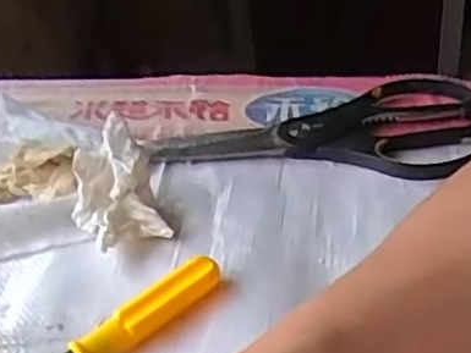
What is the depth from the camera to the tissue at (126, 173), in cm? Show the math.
Opposite edges: (110, 112), (155, 238)
Real span parallel to the image plane ≈ 7.2 cm
Span in the image = √((155 − 110)² + (238 − 112)²) = 134 px
Focal length ≈ 730 px
Distance = focal length × real span ÷ span in the image = 730 × 7.2 ÷ 134 = 39.2 cm
